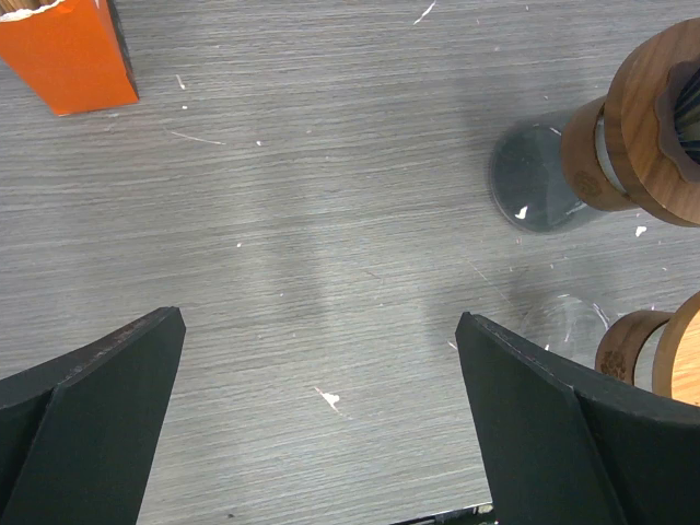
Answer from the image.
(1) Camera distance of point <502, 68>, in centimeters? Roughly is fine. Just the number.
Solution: 37
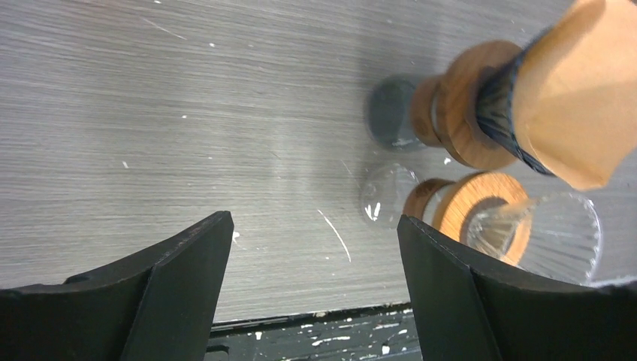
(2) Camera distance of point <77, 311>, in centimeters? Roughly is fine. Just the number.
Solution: 5
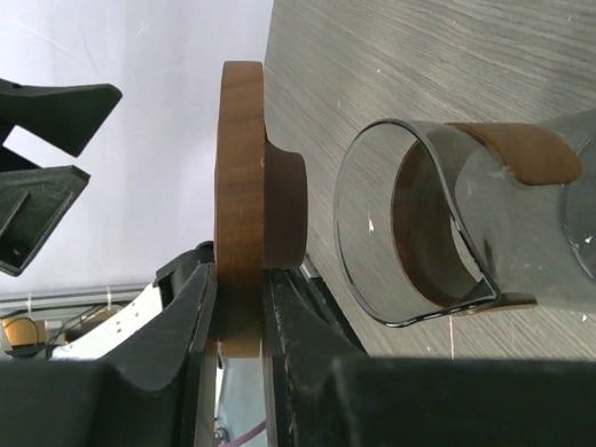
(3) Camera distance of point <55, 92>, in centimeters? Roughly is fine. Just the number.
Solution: 35
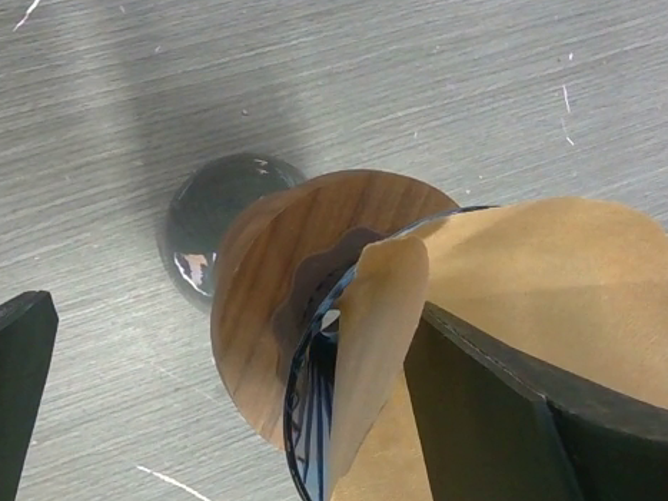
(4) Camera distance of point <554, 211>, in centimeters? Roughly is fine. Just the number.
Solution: 14
